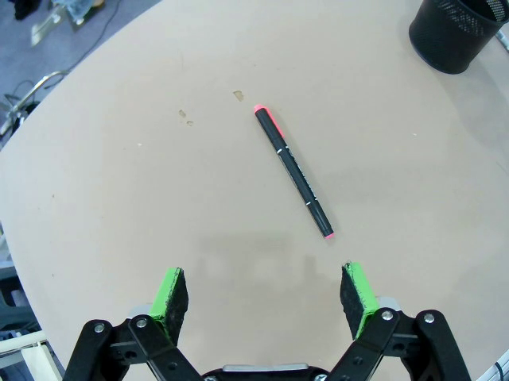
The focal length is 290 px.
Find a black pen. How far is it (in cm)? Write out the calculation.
Position in the image: (293, 170)
Opposite edges: (257, 104), (331, 236)
Apparent size = sqrt((331 - 257)**2 + (236 - 104)**2) = 151 px
True size ~ 13.7 cm
Distance = focal length * true size / apparent size = 290 * 13.7 / 151 = 26.3 cm
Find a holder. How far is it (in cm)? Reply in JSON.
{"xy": [460, 32], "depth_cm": 17.1}
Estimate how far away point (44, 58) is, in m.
1.42
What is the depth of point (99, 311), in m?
0.27
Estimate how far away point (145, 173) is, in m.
0.27
